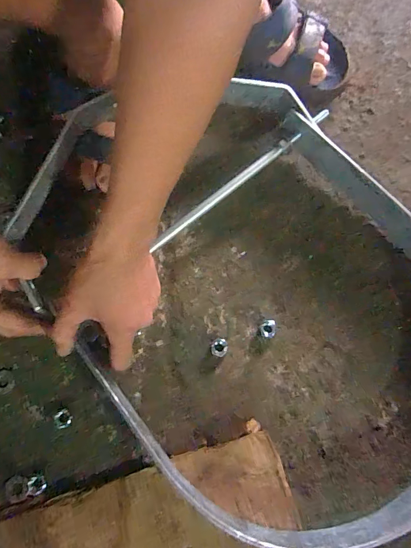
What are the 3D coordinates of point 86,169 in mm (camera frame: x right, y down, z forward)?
(-150, -132, 457)

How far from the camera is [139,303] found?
0.364 meters

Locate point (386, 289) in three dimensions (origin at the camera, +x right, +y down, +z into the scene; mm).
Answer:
(223, 19, 445)

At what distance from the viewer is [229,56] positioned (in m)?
0.260

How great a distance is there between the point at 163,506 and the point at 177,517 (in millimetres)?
17

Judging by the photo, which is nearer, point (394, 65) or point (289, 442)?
point (289, 442)

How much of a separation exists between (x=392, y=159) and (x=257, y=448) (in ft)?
1.319

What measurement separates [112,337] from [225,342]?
0.130m

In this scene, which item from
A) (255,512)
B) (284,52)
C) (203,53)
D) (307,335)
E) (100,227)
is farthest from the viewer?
(284,52)

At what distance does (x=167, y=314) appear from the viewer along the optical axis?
43.2cm

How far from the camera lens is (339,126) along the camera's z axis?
1.670ft

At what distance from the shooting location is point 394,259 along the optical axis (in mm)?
448

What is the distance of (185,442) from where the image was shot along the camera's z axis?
387 mm

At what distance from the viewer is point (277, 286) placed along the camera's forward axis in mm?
451

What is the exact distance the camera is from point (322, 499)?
375 millimetres

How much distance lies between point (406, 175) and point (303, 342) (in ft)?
0.859

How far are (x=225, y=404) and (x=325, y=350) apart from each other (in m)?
0.133

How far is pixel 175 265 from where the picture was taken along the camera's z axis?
450mm

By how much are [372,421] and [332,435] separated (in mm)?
48

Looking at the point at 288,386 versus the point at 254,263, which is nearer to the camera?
the point at 288,386

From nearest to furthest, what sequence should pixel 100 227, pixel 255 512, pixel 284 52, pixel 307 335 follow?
pixel 100 227 → pixel 255 512 → pixel 307 335 → pixel 284 52

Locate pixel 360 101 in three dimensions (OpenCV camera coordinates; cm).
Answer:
(22.0, -24.5, 51.3)

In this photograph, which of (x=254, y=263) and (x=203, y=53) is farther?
(x=254, y=263)
